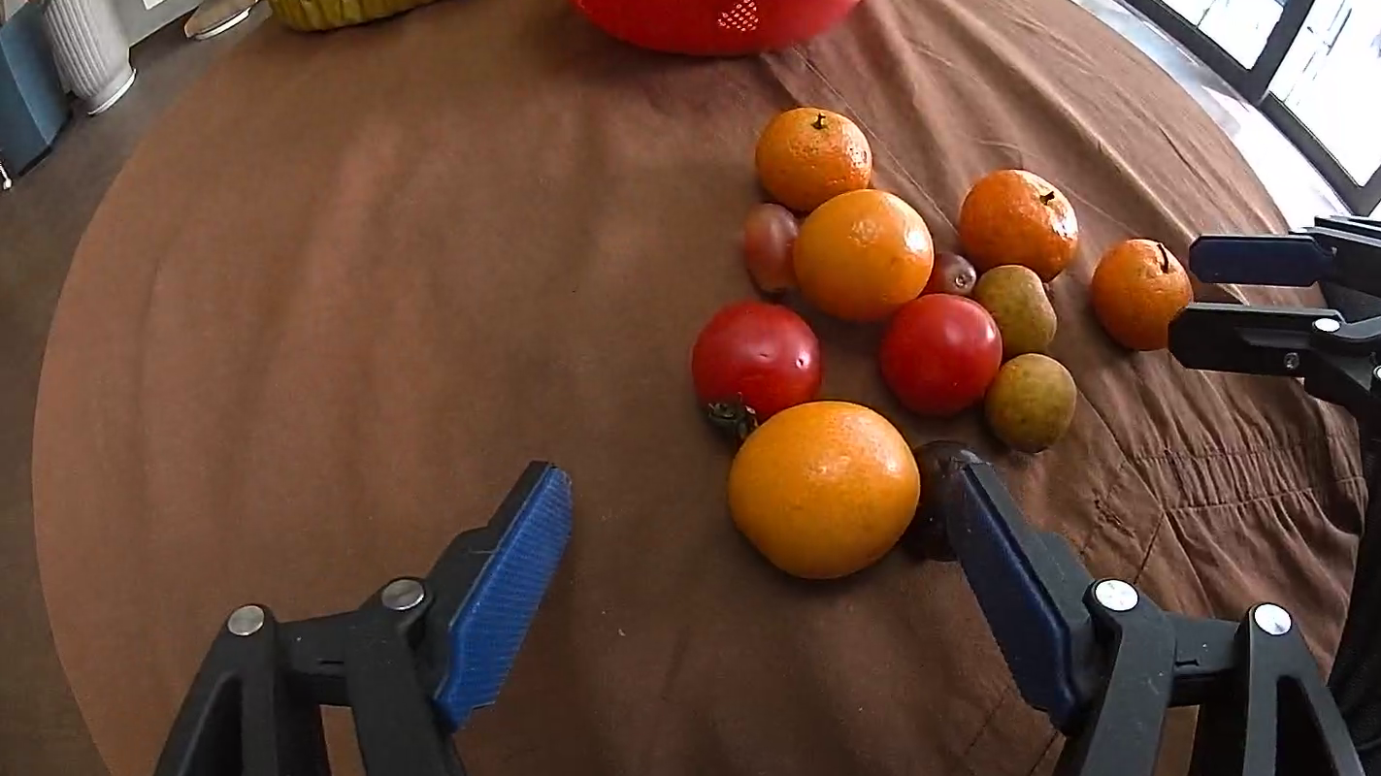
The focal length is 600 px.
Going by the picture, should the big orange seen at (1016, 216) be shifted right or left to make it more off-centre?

Right

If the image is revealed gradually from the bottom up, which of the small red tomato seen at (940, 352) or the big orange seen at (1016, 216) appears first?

The small red tomato

